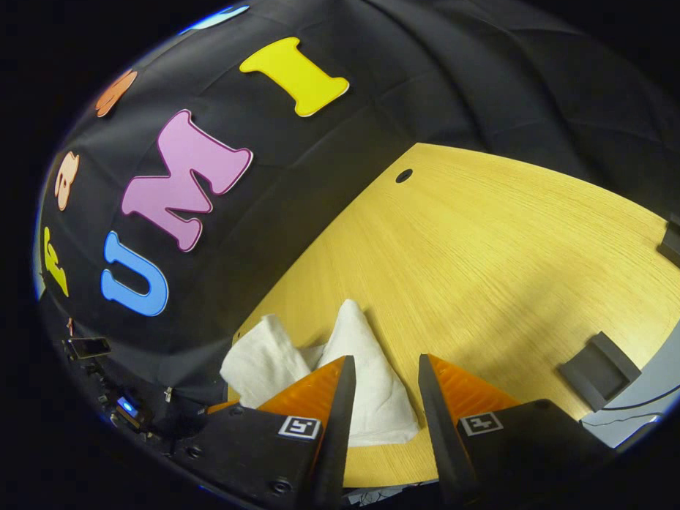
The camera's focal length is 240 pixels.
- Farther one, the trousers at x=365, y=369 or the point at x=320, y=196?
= point at x=320, y=196
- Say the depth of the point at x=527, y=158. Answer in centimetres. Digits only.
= 50.5
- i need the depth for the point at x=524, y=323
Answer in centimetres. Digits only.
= 17.4
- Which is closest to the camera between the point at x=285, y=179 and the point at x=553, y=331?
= point at x=553, y=331
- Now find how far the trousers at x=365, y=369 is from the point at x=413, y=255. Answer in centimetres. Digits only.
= 22.3
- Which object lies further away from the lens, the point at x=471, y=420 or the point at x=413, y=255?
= point at x=413, y=255
